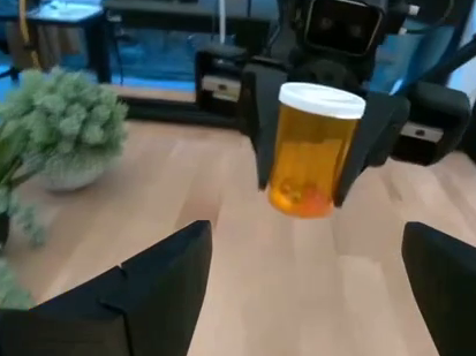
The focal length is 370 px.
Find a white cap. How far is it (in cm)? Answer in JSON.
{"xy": [317, 99], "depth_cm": 18.3}
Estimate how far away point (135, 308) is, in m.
0.063
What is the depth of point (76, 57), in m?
2.788
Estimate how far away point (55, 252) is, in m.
0.384
